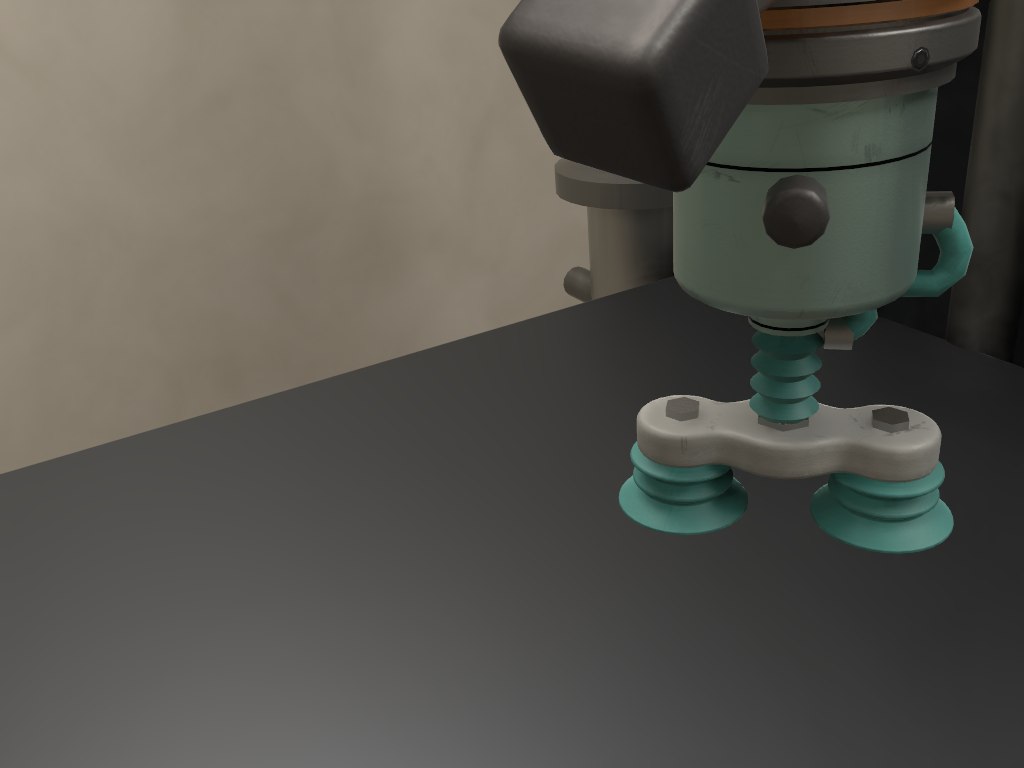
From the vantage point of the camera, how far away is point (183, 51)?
7.876 feet

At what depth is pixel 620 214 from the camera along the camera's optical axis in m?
1.321

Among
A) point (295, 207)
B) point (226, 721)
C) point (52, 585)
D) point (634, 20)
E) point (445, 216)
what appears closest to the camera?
point (634, 20)

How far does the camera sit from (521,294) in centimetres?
317.8

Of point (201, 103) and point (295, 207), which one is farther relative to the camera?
point (295, 207)

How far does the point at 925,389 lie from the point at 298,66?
2.089 meters

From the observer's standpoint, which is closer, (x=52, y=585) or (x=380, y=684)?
(x=380, y=684)

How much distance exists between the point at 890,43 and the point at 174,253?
2.613 m

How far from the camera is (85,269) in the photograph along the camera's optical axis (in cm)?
246.4

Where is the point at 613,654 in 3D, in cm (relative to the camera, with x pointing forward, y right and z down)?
(63.3, 6.8, 18.2)

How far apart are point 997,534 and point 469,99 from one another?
7.831 ft

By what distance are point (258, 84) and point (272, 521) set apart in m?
1.995

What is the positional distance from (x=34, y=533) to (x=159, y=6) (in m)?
1.907

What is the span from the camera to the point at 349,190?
2.749 metres

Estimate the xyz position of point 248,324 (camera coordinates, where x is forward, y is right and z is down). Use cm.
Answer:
(273.6, -76.6, -17.3)

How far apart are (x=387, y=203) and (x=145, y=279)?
724 mm

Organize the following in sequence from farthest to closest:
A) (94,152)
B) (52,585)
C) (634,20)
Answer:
(94,152) → (52,585) → (634,20)

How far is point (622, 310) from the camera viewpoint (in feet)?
3.883

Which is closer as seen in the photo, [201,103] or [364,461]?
[364,461]

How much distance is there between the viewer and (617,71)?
0.348 ft

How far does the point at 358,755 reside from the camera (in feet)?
1.878

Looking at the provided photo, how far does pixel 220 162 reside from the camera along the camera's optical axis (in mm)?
2540

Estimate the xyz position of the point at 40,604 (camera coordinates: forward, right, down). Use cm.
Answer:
(73.4, -36.8, 17.2)
